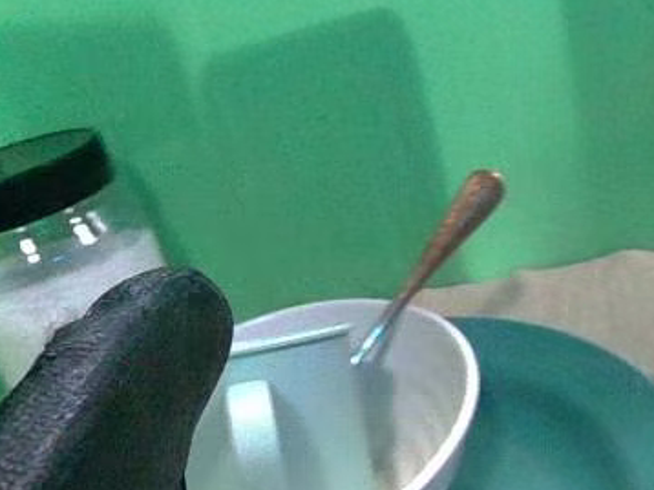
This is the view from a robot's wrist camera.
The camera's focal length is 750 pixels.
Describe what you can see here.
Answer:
A pale bowl holds a light greenish, cup-like item and a leaning utensil, with a teal plate or dish beside it. A clear jar with whitish contents stands at the left, behind part of the gripper. The background is green, and there is a beige cloth-like surface at the right.
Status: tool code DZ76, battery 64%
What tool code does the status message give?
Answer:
Tool code DZ76.
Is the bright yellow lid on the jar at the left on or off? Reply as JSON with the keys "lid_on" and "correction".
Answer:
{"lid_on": true, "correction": "The jar's lid is black, not bright yellow."}
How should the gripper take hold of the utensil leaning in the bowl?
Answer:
Pinch it gently near the raised end of its handle and lift it up slowly so it doesn't tip what's around it.
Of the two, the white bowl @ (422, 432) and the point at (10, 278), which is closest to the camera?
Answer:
Looks like the white bowl @ (422, 432).
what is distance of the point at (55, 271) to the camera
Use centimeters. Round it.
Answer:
Maybe 38 cm.
